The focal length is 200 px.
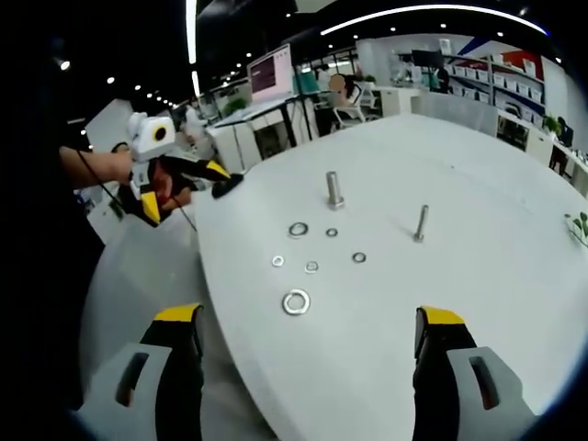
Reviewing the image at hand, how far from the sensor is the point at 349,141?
23.91 inches

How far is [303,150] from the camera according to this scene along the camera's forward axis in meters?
0.628

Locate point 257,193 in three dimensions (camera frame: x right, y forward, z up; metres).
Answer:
(-0.104, 0.457, 0.076)

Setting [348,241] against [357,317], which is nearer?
[357,317]

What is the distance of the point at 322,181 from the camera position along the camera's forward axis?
0.432m

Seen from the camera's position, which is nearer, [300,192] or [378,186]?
[378,186]

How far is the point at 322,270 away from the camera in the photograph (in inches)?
9.93

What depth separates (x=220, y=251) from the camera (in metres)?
0.327

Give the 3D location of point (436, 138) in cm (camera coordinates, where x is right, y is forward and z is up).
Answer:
(49.4, 53.1, 31.5)

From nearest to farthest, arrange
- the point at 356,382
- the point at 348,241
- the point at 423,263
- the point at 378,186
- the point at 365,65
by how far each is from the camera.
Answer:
the point at 356,382
the point at 423,263
the point at 348,241
the point at 378,186
the point at 365,65

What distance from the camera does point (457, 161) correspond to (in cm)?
38.6

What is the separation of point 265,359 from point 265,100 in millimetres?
960

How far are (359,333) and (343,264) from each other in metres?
0.099

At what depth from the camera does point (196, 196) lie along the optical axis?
55.6 cm

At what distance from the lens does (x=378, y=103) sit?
2.664 metres

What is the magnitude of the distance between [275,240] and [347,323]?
180mm

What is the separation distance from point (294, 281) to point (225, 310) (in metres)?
0.104

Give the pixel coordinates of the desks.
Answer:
(276, 119)
